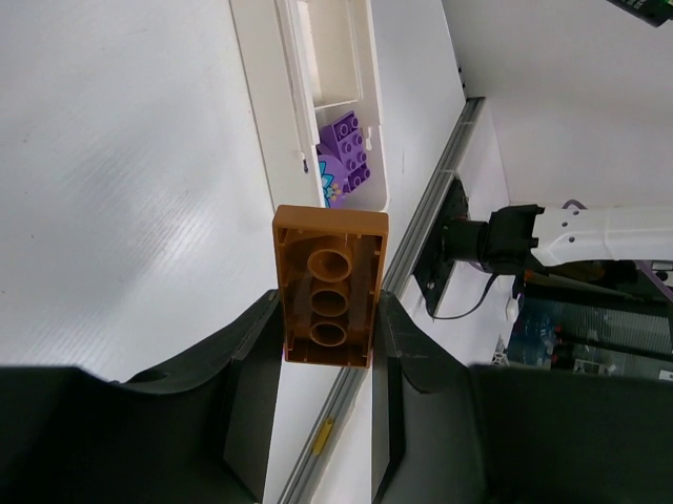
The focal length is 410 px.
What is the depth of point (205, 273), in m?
0.303
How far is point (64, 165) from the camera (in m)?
0.222
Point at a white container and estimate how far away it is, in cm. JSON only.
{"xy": [323, 47], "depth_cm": 35.9}
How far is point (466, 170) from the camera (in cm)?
68.0
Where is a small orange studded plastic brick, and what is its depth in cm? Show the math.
Location: (330, 251)
Endpoints: (279, 282), (378, 290)
Size in the image = sqrt((378 - 279)^2 + (290 - 282)^2) = 99 px
True size: about 3.1 cm
Distance = focal length * true size / size in the image = 410 * 3.1 / 99 = 12.8 cm
